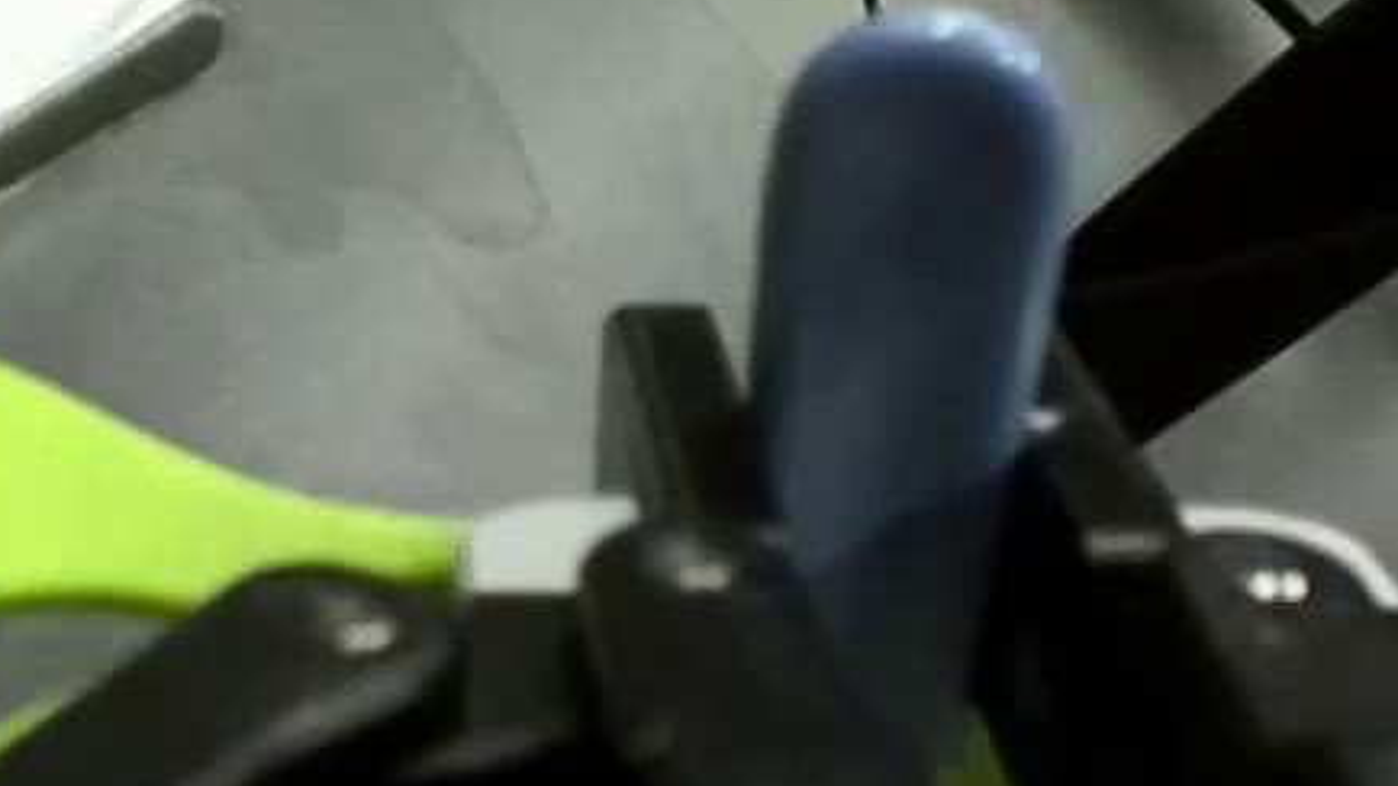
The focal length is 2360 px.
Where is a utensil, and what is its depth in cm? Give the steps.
Location: (916, 201)
Opposite edges: (747, 345), (1039, 397)
Size in pixels = √((1039 − 747)² + (397 − 345)²) = 297 px
Physical size ≈ 1.8 cm
Depth = focal length × physical size ÷ size in pixels = 2360 × 1.8 ÷ 297 = 14.3 cm
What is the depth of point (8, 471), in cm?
17.1
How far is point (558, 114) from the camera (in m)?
0.311
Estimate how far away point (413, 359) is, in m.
0.287
